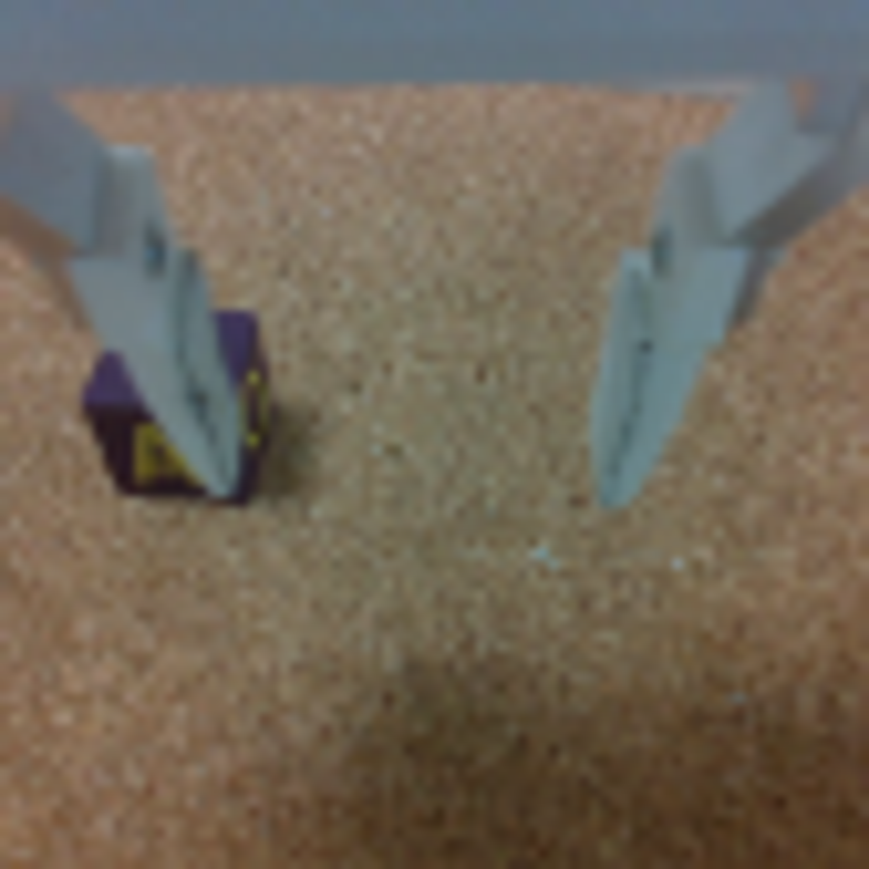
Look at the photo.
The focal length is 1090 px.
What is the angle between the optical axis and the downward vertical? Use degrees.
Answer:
41°
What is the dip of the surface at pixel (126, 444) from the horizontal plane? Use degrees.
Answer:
89°
